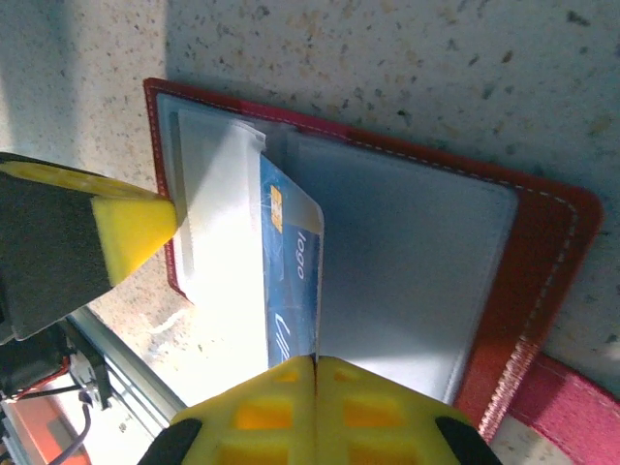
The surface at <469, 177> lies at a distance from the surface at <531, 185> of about 1.3cm.
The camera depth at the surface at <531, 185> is 7.8cm.
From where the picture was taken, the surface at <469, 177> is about 8.5cm away.
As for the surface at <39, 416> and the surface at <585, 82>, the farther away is the surface at <39, 416>.
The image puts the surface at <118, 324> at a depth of 28.9cm.
